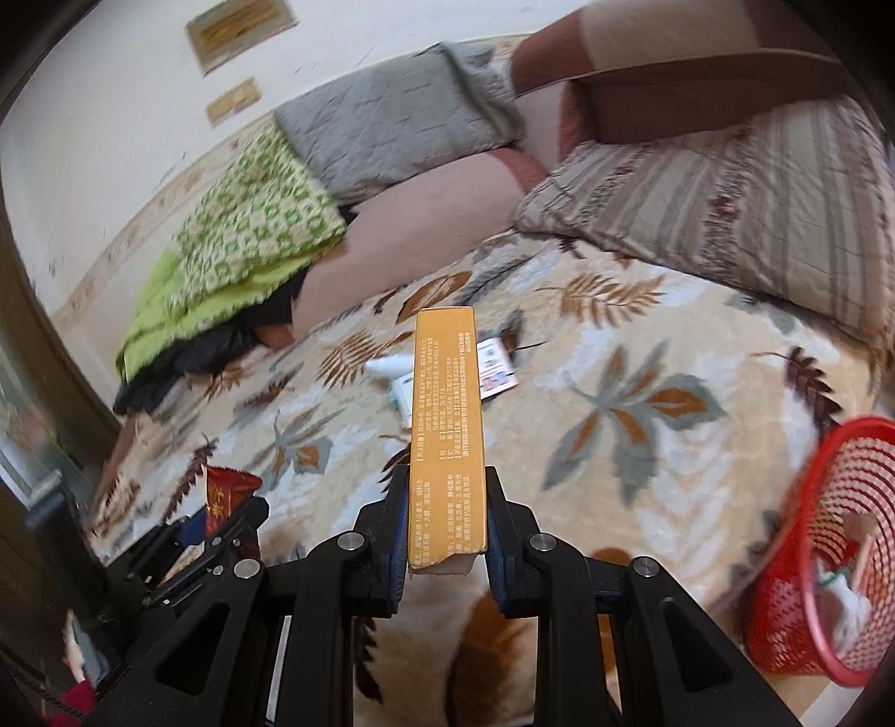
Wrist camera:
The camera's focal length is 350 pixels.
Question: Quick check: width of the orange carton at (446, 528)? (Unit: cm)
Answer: 2.4 centimetres

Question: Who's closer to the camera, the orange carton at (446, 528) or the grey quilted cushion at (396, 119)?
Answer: The orange carton

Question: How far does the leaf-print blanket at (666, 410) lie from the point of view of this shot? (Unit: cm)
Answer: 23.0 centimetres

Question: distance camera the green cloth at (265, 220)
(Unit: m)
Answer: 0.623 metres

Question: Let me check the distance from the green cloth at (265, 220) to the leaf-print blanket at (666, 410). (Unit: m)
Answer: 0.789 metres

